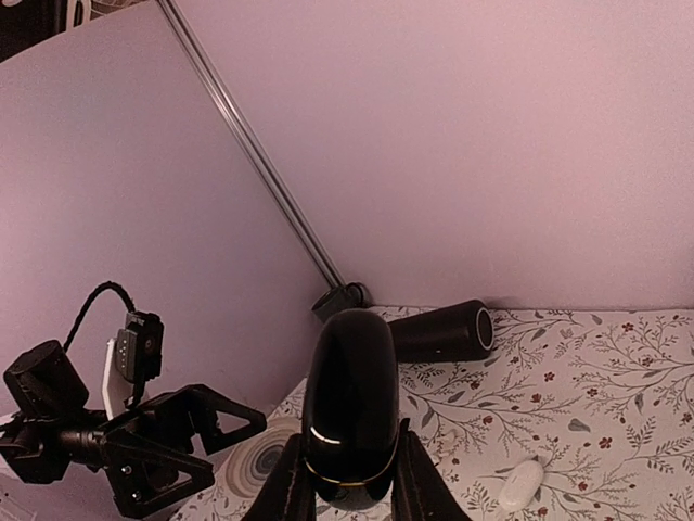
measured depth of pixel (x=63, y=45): 51 centimetres.
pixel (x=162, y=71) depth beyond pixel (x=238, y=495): 12 centimetres.
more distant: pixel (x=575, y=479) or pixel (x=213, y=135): Pixel (x=213, y=135).
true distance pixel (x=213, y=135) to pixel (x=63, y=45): 41 centimetres.
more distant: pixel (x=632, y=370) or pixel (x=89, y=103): Pixel (x=89, y=103).
